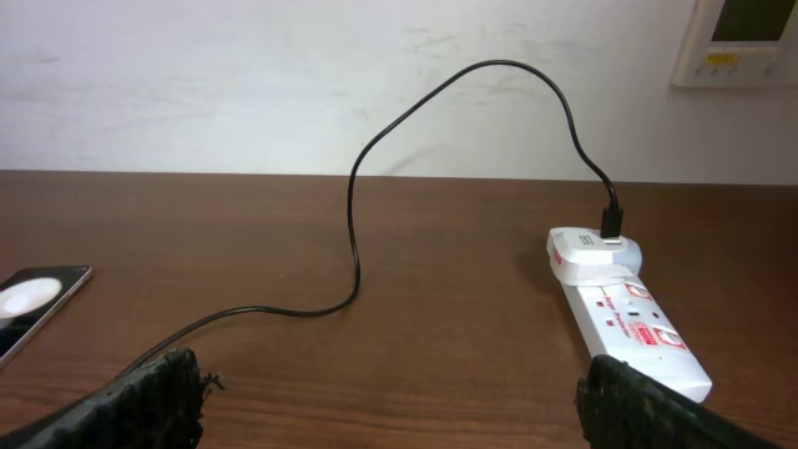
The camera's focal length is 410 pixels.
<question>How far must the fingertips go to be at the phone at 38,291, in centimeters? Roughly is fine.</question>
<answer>44 cm</answer>
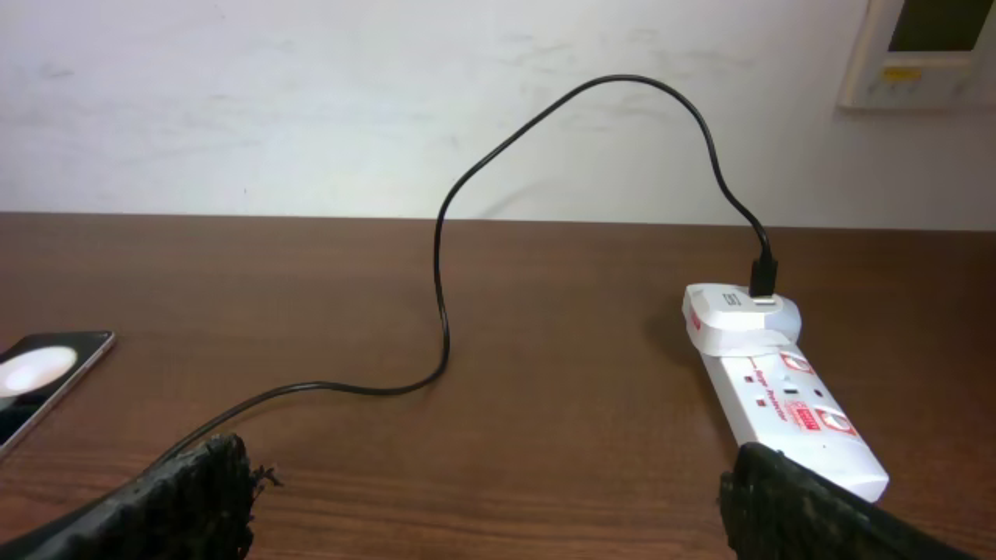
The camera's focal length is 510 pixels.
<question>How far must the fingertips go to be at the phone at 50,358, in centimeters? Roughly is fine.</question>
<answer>45 cm</answer>
